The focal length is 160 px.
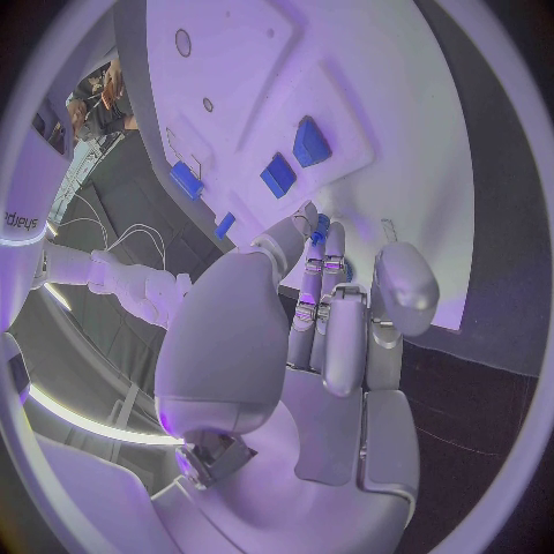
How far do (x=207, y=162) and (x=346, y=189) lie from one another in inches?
6.92

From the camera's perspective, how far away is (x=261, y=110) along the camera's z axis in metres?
0.086

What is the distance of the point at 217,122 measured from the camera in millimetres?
114

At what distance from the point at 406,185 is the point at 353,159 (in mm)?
34

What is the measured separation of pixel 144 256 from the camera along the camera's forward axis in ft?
3.493

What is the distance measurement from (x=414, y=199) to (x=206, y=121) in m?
0.188

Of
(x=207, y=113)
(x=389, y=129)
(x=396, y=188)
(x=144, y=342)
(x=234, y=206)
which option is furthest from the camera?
(x=144, y=342)

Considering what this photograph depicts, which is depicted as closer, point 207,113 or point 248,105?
point 248,105

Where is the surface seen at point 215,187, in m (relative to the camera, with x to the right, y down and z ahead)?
(-0.110, -0.124, 0.238)

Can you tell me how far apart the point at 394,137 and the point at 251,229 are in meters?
0.242

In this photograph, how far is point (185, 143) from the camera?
0.483ft

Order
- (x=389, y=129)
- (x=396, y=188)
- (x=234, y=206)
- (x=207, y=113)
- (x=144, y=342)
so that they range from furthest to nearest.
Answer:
(x=144, y=342)
(x=234, y=206)
(x=207, y=113)
(x=396, y=188)
(x=389, y=129)

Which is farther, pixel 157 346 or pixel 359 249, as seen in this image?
pixel 157 346

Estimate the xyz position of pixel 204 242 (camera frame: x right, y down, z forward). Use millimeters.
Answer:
(-702, -268, 1364)

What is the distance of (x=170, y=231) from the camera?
119.6 cm

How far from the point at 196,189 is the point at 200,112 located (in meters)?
0.157

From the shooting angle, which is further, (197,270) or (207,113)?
(197,270)

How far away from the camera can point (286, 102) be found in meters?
0.072

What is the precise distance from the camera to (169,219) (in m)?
1.184

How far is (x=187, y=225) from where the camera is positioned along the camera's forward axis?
128.3cm

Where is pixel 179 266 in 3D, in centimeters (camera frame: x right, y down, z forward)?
(-91.0, -9.2, 125.9)

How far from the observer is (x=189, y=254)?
130.7 centimetres

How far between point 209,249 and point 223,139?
55.02 inches
